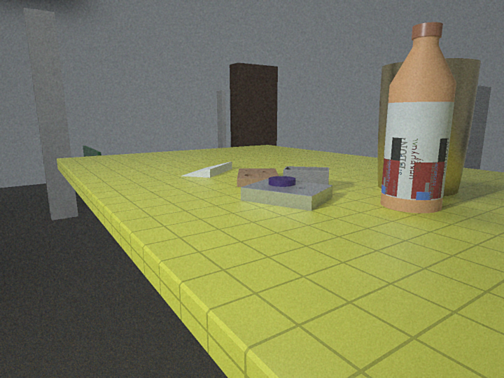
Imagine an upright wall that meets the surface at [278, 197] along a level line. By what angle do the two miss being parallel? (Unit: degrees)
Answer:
0°.
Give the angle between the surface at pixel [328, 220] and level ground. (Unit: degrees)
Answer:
0°.
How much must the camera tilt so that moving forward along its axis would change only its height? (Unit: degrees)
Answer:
78°.
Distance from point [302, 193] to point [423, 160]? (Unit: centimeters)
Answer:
13.6 cm.
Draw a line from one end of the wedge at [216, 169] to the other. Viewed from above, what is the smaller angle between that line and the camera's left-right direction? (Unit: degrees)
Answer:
72°.
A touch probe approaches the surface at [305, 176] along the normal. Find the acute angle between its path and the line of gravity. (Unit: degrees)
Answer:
90°.
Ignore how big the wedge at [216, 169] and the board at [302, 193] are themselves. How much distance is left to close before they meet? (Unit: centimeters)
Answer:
14.2 cm.
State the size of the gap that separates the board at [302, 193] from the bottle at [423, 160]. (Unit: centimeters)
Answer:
6.1 cm.
